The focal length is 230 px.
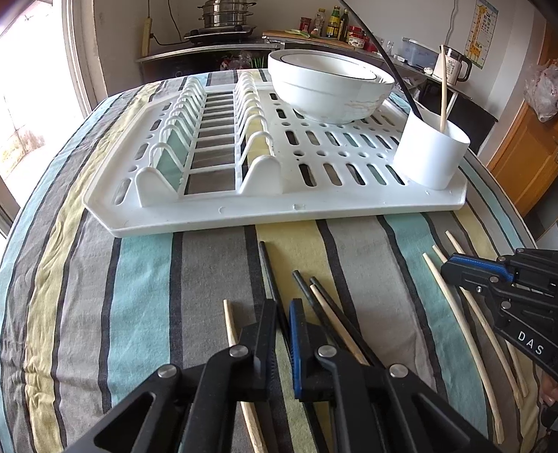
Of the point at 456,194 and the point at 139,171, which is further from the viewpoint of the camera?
the point at 456,194

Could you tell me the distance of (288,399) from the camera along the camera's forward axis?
0.09 m

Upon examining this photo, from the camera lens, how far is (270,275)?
0.14m

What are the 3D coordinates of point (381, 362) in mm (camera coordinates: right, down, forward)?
(59, 77, 107)

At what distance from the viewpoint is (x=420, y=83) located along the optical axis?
1.08 m

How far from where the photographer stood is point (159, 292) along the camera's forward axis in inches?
4.92

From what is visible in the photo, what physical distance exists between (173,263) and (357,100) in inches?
8.88

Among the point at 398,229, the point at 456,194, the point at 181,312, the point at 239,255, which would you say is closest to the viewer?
the point at 181,312

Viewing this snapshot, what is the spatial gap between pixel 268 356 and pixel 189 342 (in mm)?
61

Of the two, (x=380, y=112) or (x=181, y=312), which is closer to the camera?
(x=181, y=312)

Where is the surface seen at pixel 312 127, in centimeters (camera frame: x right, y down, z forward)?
(3.9, -11.6, 25.1)

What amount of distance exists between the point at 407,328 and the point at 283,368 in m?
0.08

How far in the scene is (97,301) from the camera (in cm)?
11.4

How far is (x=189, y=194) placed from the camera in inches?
6.64

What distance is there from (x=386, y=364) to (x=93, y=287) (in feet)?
0.65

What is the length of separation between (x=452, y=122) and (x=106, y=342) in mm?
2009

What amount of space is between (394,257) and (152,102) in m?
0.38

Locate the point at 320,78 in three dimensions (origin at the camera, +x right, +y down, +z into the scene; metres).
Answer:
(0.038, -0.143, 0.188)

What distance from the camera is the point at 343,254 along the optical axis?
0.15 m

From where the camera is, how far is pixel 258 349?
2.98 inches

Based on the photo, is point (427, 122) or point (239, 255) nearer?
point (239, 255)

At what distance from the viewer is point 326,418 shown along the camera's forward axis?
0.09m

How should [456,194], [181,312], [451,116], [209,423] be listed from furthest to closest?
[451,116]
[456,194]
[181,312]
[209,423]
